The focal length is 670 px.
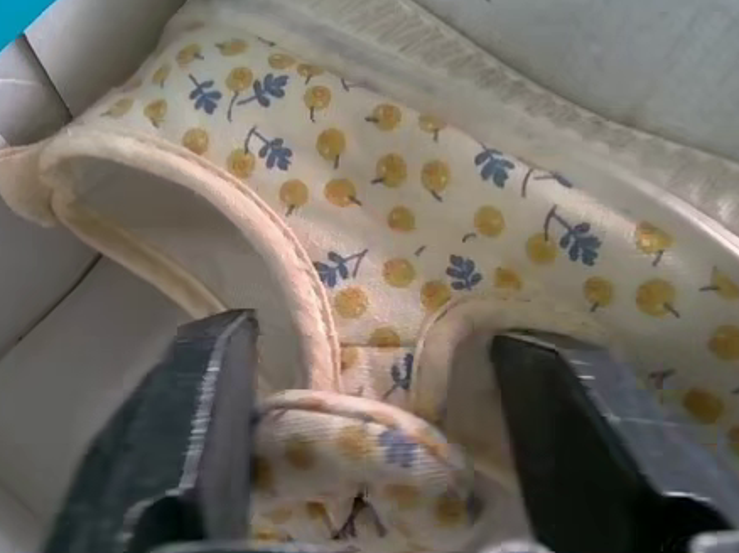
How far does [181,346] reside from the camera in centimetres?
8.2

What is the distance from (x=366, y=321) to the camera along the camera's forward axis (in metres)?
0.107

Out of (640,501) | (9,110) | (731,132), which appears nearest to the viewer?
(640,501)

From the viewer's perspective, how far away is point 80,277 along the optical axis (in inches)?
7.41

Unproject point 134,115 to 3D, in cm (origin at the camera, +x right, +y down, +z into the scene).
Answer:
(-4.7, -3.2, 13.1)

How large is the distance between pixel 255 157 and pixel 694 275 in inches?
2.95

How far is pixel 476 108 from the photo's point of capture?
0.382ft

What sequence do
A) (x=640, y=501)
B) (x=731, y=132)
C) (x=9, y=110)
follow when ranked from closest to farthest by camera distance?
(x=640, y=501), (x=731, y=132), (x=9, y=110)

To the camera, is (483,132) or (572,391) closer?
(572,391)

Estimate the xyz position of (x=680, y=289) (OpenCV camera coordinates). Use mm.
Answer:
(46, 2, 101)

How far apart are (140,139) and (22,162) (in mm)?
35

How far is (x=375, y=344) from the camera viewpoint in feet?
0.346

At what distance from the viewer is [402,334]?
10.7cm

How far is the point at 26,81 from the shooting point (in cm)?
14.3

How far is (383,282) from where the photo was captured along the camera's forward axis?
111 mm

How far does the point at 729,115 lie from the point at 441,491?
0.225ft

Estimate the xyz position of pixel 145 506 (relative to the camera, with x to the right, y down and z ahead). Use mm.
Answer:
(-22, 22, 62)

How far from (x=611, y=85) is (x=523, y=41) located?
17 mm

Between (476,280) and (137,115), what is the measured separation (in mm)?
74

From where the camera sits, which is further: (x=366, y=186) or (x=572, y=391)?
(x=366, y=186)

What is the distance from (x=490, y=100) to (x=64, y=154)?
3.27 inches

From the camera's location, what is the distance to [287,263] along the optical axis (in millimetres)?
110
